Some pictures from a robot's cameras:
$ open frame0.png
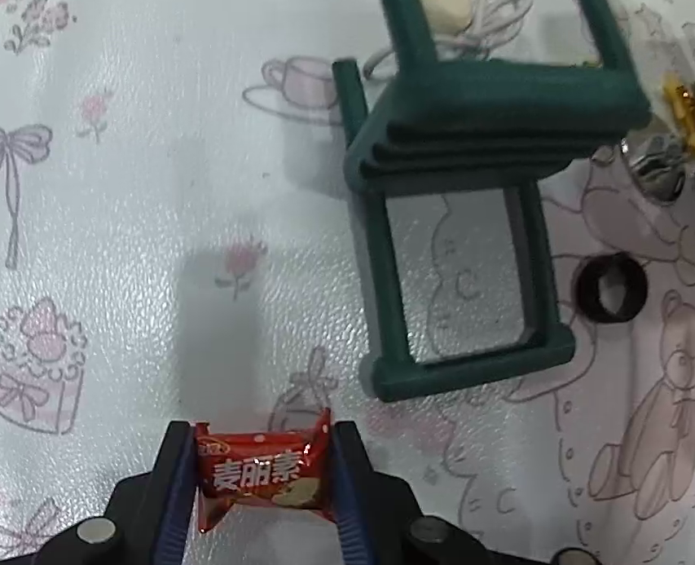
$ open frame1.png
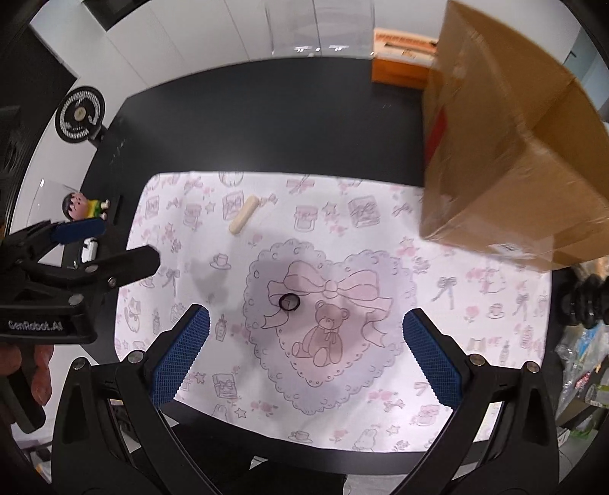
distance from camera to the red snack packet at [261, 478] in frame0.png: 4.3 inches
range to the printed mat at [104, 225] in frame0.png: 5.0 inches
